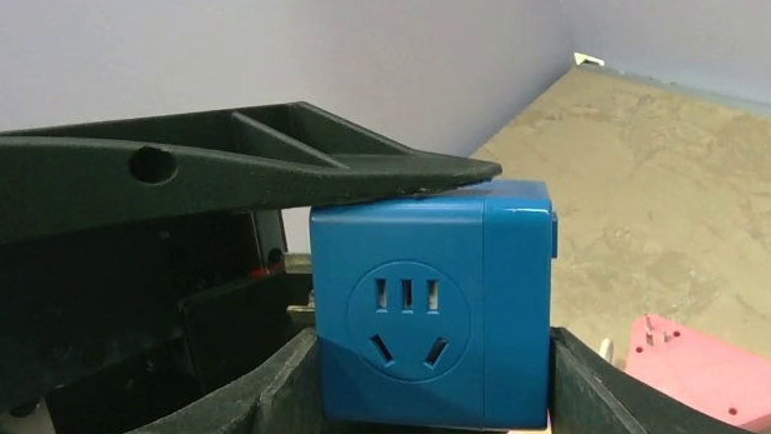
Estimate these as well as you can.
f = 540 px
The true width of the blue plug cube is 5.6 centimeters.
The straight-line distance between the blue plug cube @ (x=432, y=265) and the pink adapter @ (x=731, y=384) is 37.9 centimeters.
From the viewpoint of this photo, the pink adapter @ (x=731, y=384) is 41.6 centimeters away.
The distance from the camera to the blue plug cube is 12.8 centimeters.
